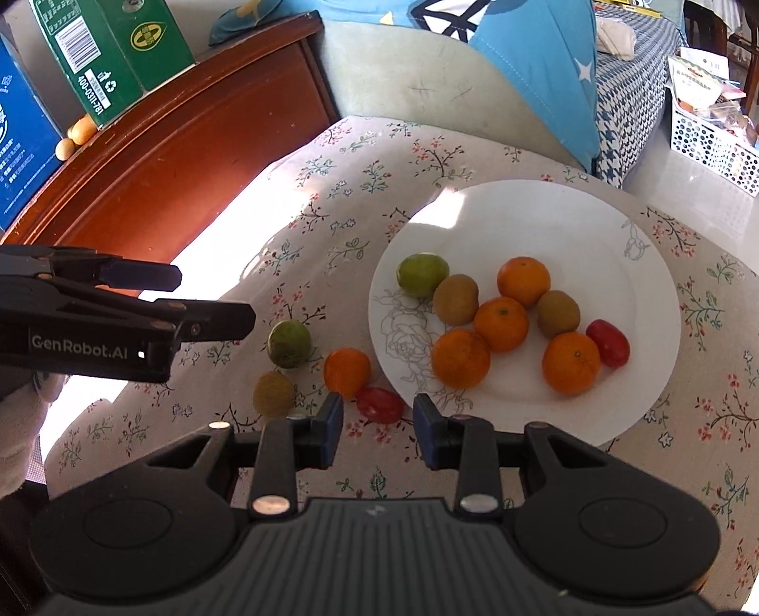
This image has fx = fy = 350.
The side of the image the dark wooden cabinet seen at <180, 141> must move toward to reach the red fruit seen at <379, 404> is the right.
If the dark wooden cabinet seen at <180, 141> were picked up and set down at the white plate seen at <616, 227>, it would have traveled across the image to the right.
Since the yellowish fruit seen at <274, 393> won't move, the white plate seen at <616, 227> must go to the left in the image to meet it.
Vertical direction of the green fruit seen at <289, 343> from the white plate seen at <616, 227> in the frame: down
